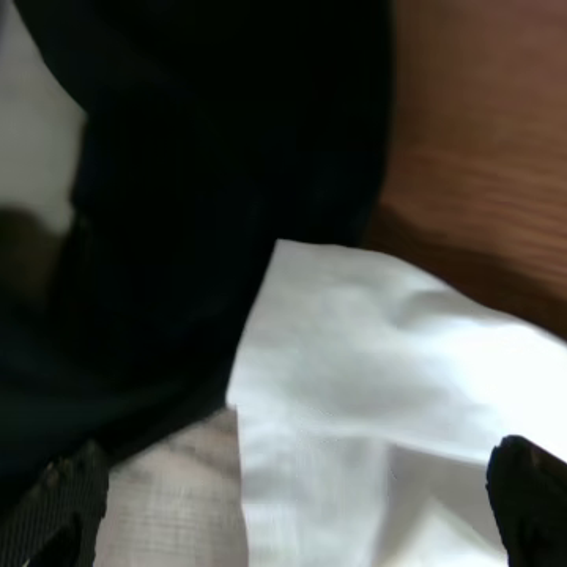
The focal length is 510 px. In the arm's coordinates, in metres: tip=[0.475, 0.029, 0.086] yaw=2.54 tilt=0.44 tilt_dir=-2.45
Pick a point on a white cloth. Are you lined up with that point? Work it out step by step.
White cloth: pixel (392, 377)
Spot straight below the gripper: (269, 378)
Gap right in the image ≈ 0.042 m
Gap up in the image ≈ -0.001 m
Image right, in the arm's axes = (cos(yaw), sin(yaw)) = (cos(2.54), sin(2.54)) = (-0.824, 0.566)
Image up, in the arm's axes = (-sin(yaw), cos(yaw)) = (-0.566, -0.824)
Move = gap right * image right + gap up * image up = 0.042 * (-0.824, 0.566) + (-0.001) * (-0.566, -0.824) = (-0.034, 0.025) m
Target = tip + move = (0.475, 0.029) + (-0.034, 0.025) = (0.441, 0.054) m
Distance to move = sqrt((-0.034)^2 + 0.025^2) = 0.042 m
Lined up (within 0.02 m)? 0.042 >= 0.02, so no
